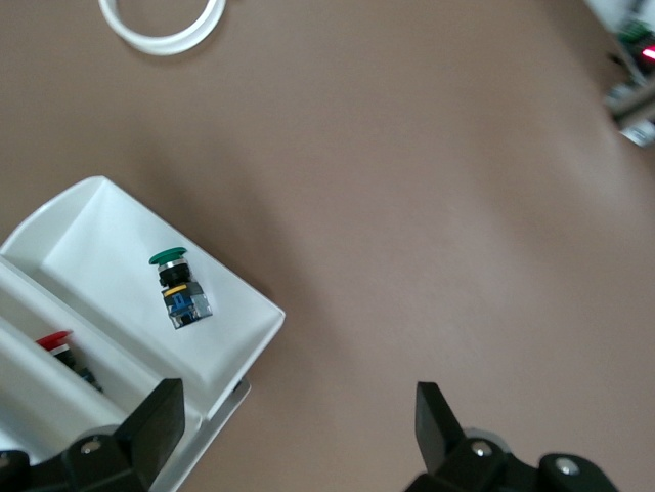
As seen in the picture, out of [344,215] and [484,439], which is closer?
[484,439]

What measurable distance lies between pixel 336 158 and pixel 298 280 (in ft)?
0.533

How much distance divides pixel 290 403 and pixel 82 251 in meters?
0.306

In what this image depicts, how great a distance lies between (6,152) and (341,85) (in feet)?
1.510

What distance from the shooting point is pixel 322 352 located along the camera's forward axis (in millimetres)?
495

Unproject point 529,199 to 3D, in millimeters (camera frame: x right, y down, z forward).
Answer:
(249, -60, 491)

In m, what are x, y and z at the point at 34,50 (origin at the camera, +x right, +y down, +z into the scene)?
(-0.404, -0.269, 0.537)

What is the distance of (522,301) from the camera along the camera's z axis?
19.13 inches

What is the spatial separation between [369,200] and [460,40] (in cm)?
23.8

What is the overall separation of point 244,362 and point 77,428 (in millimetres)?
151

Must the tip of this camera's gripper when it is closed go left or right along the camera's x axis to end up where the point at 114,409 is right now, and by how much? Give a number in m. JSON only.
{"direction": "left", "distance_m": 0.177}

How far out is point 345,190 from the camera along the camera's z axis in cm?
50.4

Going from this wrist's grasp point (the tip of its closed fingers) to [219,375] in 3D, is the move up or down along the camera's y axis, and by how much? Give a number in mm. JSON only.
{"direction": "down", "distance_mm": 81}

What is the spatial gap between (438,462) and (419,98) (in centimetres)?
47.1

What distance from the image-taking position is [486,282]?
489 mm

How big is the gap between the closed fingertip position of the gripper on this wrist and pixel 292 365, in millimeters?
346

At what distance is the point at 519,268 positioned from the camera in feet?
1.601

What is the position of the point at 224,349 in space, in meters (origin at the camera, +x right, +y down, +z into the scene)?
(-0.116, 0.111, 0.434)

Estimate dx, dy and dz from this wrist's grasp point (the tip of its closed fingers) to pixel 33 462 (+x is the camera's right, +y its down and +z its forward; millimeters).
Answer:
(-219, 106, 140)

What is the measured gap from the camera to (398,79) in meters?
0.507

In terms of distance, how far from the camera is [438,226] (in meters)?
0.495

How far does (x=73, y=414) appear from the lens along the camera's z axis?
33.7 cm

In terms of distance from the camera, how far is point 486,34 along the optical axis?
19.88 inches

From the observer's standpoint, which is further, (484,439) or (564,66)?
(564,66)

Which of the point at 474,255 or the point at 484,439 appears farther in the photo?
the point at 474,255
